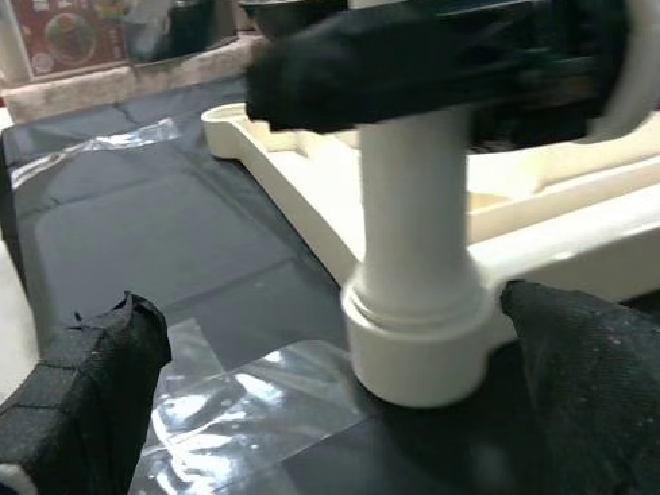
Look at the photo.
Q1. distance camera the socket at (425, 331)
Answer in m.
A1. 0.188 m or so.

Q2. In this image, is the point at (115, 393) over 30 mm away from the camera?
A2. yes

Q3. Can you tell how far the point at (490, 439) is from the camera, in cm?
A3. Around 18.7 cm.

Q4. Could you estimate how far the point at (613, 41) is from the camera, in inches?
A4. 5.4 in.

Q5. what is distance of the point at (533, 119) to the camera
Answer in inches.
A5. 6.1 in, roughly.

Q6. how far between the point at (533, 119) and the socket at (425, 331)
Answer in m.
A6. ~0.076 m

